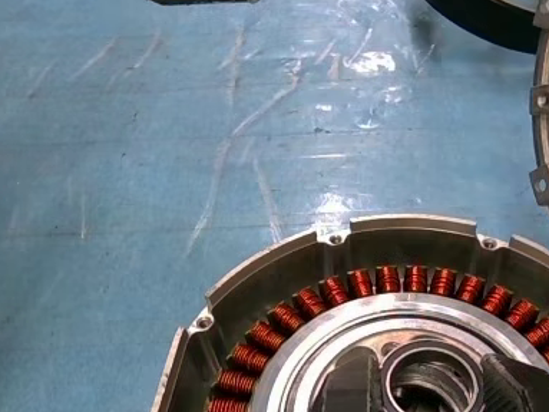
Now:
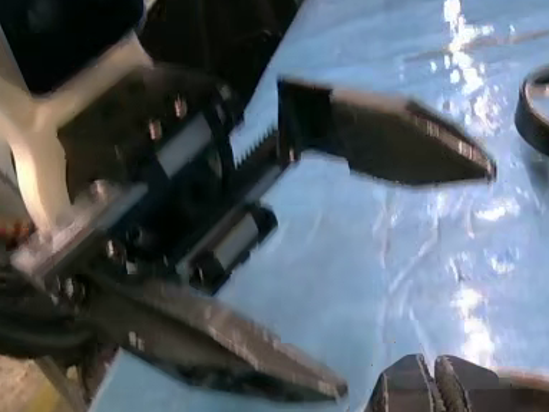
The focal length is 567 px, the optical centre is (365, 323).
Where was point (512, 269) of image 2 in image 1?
[378, 127]
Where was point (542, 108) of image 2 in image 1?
out of view
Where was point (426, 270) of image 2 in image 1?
[279, 116]
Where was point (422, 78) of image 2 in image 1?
out of view
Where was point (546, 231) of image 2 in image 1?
[421, 93]
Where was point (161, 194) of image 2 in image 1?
out of view
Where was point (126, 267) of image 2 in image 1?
out of view
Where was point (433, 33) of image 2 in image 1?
out of view
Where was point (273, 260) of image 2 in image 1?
[88, 81]
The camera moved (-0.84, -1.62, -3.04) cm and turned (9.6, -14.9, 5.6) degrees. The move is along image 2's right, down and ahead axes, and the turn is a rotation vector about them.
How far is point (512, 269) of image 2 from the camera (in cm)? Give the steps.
In image 1: (378, 127)
Lens distortion: small
Without the rotation = (378, 127) rotated by (-9.6, 14.9, -5.6) degrees = (511, 216)
Parallax in y = 216 - 269 = -53 px
Pixels from centre = 216 - 323 = -107 px
Depth = (focal length * move down - pixels from centre * move ahead) / parallax = (567 * (-1.62) - (-107) * (-3.04)) / (-53) = (-918.54 - 325.28) / (-53) = -1243.82 / (-53) = 23.5 cm
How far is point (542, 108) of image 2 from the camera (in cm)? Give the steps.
In image 1: out of view, so can't triangulate
Depth ≈ 26.6 cm
